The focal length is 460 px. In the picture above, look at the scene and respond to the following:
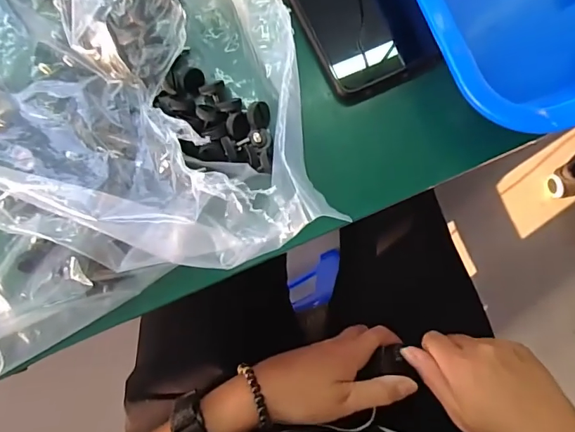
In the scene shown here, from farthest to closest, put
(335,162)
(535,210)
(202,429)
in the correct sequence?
(535,210)
(202,429)
(335,162)

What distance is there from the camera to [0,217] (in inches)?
10.29

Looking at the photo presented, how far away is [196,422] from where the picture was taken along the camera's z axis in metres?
0.35

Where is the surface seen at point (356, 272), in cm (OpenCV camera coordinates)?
(7.8, 6.4, 53.3)

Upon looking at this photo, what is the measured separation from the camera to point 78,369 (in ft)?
3.72

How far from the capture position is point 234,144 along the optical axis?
27.5 centimetres

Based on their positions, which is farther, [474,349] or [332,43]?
[332,43]

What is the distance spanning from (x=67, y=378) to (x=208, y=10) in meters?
1.09

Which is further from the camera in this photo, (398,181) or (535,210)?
(535,210)

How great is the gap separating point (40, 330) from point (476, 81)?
28.8cm

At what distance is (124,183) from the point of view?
0.21 meters

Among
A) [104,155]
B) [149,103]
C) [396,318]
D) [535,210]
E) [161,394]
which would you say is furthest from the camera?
[535,210]

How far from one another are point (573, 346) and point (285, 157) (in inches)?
43.46

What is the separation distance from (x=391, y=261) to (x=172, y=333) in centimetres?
24.2

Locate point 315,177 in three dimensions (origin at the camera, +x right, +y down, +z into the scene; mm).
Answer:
(16, -23, 265)

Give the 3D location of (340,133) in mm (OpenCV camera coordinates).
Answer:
(33, -52, 284)

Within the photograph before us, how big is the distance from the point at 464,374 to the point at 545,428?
0.06 meters

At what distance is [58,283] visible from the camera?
0.26 m

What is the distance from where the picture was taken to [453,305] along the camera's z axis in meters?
0.49

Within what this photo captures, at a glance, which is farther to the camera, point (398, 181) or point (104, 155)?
point (398, 181)

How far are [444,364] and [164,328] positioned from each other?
26.3cm

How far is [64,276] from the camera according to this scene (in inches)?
10.17

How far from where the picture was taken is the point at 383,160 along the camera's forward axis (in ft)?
0.93
